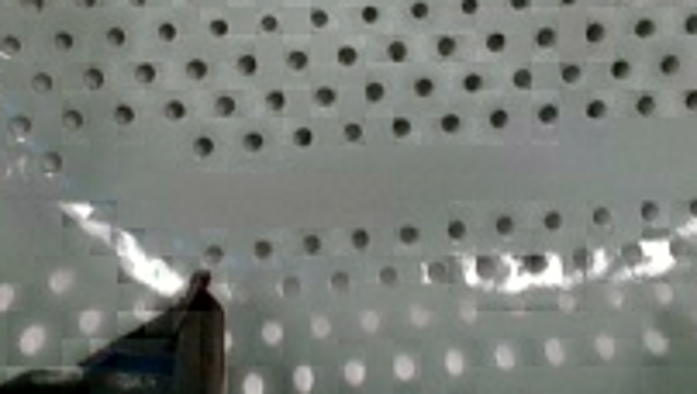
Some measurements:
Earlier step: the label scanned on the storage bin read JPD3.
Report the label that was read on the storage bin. The storage bin's label read JPD3.
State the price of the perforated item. Can't tell from the photo.
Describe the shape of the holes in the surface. The holes are small and round.
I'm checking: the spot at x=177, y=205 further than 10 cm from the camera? Yes.
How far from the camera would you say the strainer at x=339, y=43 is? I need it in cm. 18.0
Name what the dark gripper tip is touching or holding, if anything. It seems to be at the perforated surface.
